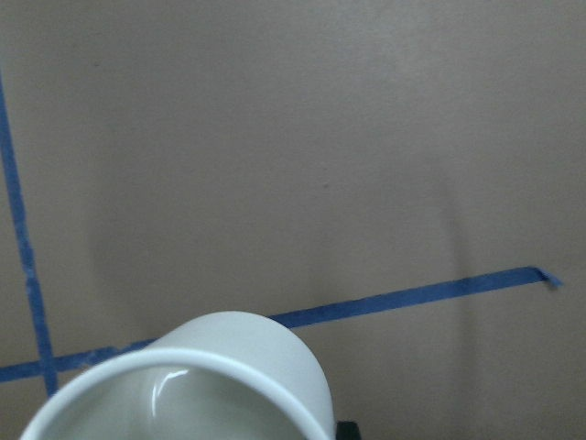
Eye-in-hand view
Depth to point (275, 395), please.
13.1 cm.
In the actual world, point (254, 103) is how far from point (418, 208)?
11.9 cm.
How far does point (173, 214) lie from the point of view of this shot?
26.7 cm.
i need the depth for point (448, 222)
24.8 cm.
How far are point (173, 214) and point (509, 104) from each other?
21.2 cm.
what is distance of point (298, 248) to the camera
25.7 cm.
Point (254, 103) — depth?
26.4 cm.
the depth at point (418, 208)?
25.0 cm.
